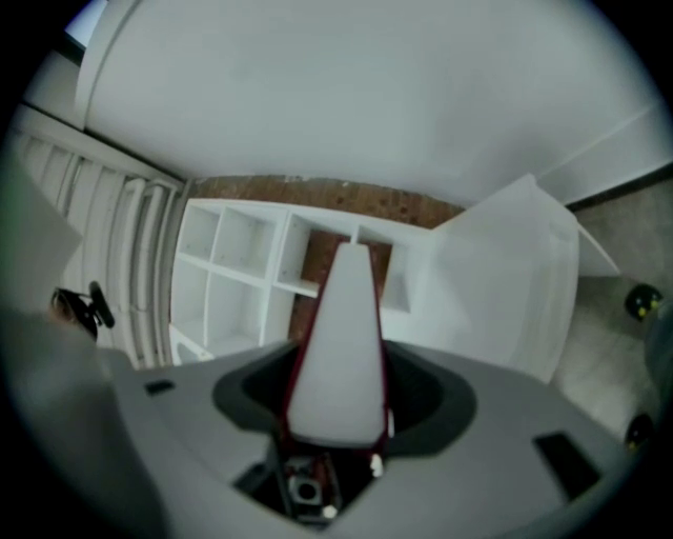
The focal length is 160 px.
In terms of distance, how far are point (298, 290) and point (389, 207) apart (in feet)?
2.062

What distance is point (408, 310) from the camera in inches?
19.15

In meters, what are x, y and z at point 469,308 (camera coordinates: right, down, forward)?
(0.233, 0.075, 0.228)

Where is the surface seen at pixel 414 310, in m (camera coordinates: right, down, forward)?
(0.239, 0.134, 0.451)

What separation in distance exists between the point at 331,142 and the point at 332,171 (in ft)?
0.674

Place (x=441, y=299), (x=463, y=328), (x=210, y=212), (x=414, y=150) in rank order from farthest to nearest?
(x=210, y=212) > (x=414, y=150) > (x=441, y=299) > (x=463, y=328)

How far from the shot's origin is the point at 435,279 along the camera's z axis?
38.0cm

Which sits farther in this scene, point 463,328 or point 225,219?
point 225,219

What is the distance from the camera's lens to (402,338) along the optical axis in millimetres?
477

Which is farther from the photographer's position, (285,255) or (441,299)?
(285,255)

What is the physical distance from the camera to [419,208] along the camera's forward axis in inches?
30.38

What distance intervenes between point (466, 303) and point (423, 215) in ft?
2.190

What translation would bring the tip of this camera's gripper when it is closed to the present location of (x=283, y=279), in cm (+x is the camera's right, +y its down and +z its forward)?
(-19.5, -0.4, 46.7)

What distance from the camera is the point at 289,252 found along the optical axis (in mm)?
578

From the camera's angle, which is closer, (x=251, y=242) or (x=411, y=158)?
(x=411, y=158)

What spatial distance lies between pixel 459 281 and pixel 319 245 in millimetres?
650

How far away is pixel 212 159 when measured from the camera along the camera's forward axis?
729mm

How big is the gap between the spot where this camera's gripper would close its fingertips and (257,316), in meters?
0.832

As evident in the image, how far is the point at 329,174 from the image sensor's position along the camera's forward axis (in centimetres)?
79.6

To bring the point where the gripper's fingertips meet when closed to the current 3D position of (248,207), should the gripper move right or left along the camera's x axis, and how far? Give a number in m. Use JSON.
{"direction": "left", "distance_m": 0.339}

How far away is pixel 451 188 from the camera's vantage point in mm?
639

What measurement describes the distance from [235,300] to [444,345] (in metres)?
0.890

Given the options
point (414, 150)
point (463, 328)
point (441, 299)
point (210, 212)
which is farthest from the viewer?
point (210, 212)

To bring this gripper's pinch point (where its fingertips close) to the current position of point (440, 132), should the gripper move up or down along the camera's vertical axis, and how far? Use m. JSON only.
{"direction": "up", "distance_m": 0.492}

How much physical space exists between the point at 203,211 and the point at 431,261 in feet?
3.568

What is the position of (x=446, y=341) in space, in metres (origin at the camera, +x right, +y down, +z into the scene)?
(0.220, 0.151, 0.265)

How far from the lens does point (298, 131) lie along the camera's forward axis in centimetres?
51.1
